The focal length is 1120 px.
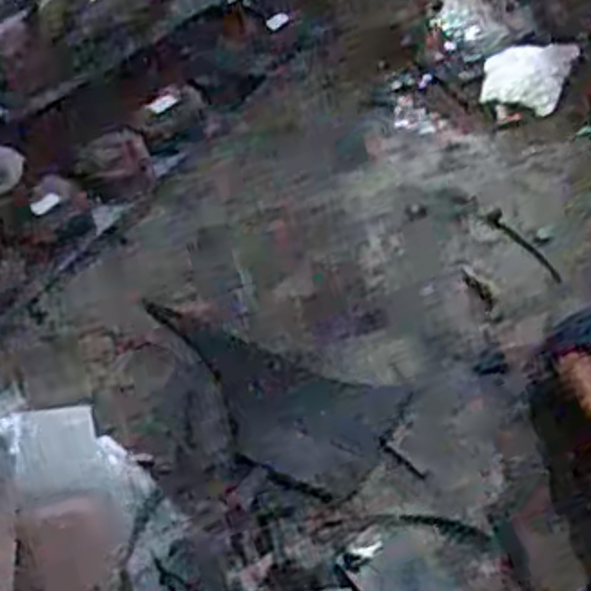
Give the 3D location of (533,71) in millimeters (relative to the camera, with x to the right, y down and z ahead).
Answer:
(228, -214, 1080)

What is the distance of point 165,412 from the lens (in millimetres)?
843

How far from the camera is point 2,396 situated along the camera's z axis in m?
0.84

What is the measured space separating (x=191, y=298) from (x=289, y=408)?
0.13 metres

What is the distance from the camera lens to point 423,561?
755 mm

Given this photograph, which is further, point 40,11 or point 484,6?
point 484,6

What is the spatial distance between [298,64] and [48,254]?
1.021 feet

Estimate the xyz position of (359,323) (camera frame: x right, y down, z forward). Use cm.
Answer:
(5.1, 2.3, 89.2)

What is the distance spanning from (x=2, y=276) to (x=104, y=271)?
0.261ft

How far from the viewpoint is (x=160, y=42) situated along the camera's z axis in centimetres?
105.1

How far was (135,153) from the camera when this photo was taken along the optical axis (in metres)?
0.98

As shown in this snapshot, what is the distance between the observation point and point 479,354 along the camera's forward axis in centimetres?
85.7

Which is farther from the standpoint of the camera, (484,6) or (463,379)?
(484,6)

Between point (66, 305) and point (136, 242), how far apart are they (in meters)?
0.08

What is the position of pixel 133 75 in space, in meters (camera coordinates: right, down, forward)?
(-0.145, -0.197, 1.024)

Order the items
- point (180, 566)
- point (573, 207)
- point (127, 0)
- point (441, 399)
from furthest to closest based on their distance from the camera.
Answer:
point (127, 0) > point (573, 207) > point (441, 399) > point (180, 566)

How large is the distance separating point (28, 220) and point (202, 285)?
154mm

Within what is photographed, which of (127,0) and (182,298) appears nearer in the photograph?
(182,298)

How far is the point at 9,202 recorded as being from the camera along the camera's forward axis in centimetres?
93.5

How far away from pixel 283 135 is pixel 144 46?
156mm

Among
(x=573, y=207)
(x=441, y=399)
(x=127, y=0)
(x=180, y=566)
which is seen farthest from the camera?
(x=127, y=0)

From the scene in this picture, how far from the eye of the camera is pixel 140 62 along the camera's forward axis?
1033 mm

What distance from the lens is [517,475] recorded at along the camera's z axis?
78.8 centimetres
